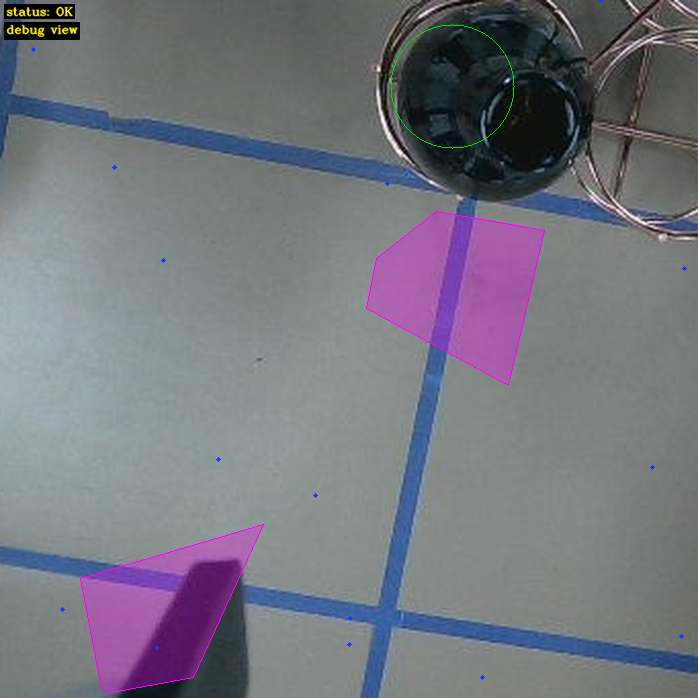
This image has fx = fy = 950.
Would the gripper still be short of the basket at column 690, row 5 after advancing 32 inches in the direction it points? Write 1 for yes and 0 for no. 0
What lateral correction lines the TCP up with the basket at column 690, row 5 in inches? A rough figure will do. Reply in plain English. 4 inches right.
